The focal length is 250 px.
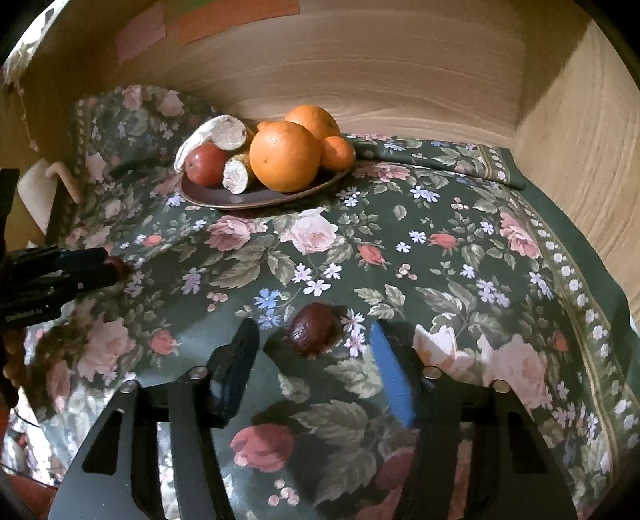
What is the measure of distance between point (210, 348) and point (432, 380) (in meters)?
0.11

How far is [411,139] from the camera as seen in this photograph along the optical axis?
0.961 ft

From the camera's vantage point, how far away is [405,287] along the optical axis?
0.14 meters

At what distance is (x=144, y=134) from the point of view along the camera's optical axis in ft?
0.86

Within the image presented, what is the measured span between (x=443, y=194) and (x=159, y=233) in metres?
0.28

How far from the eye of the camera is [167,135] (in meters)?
0.28

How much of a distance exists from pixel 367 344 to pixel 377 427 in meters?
0.04

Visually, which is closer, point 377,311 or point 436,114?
point 377,311

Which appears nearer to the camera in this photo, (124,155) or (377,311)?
(377,311)

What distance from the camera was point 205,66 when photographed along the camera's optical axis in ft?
0.89

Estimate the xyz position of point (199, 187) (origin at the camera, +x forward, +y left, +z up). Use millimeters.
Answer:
(229, 118, 81)

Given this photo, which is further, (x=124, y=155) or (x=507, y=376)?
(x=124, y=155)

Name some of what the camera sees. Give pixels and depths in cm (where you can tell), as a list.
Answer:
- dark plate (260, 198)
- red apple (206, 164): 21.4 cm
- wooden wall (360, 60): 23.9 cm

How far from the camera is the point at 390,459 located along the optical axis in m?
0.07

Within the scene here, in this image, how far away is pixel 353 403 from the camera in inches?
3.83

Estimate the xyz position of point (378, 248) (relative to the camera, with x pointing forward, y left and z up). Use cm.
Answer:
(17.0, -4.5, 1.2)

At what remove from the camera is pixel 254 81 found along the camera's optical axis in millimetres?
290

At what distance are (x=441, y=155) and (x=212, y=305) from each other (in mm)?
292
